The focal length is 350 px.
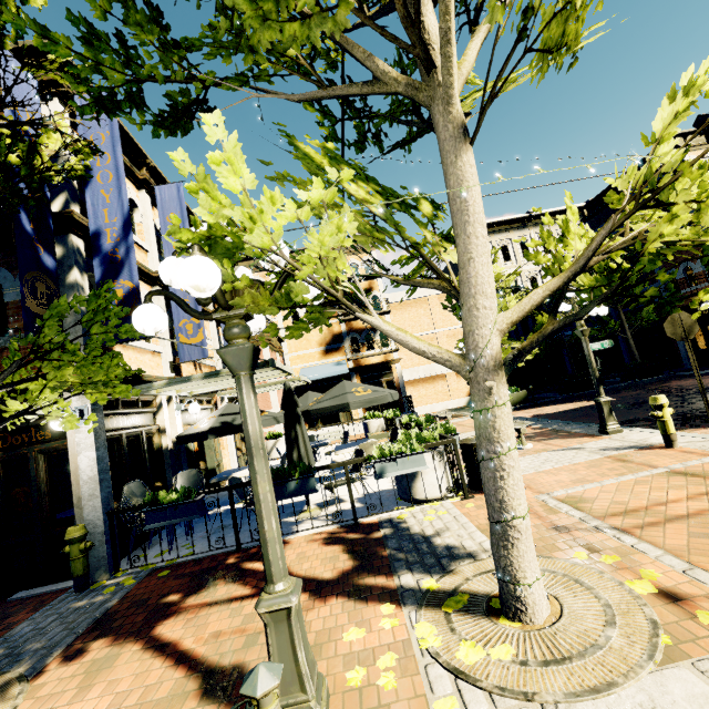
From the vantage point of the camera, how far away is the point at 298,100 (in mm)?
3164

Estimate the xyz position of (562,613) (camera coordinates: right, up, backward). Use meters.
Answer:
(1.71, -2.12, -2.91)

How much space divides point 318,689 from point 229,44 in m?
4.95

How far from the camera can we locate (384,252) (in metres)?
2.96

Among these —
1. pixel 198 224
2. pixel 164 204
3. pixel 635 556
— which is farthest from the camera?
pixel 164 204

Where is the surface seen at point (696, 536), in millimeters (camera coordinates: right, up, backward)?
(3532, -1884, -3664)

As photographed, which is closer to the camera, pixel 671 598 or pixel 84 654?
pixel 671 598

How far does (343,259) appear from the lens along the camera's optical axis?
8.13ft

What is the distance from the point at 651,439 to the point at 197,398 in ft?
39.2

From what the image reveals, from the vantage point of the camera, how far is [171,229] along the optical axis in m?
2.20

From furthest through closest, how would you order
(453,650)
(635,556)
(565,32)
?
(635,556) > (565,32) > (453,650)

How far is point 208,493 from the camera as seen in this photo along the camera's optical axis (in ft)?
19.6

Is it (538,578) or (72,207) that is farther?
(72,207)

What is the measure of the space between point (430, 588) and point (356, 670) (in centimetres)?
117

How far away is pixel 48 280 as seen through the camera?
588cm

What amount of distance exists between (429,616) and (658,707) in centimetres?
162

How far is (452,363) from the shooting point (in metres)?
2.93

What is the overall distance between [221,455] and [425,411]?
15790 mm

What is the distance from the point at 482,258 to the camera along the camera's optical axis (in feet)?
9.36

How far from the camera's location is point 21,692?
3.29 metres

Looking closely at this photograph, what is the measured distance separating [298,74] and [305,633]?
4482mm

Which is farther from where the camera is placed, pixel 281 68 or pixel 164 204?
pixel 164 204

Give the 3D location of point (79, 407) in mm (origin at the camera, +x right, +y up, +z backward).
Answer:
(-4711, -900, -6066)
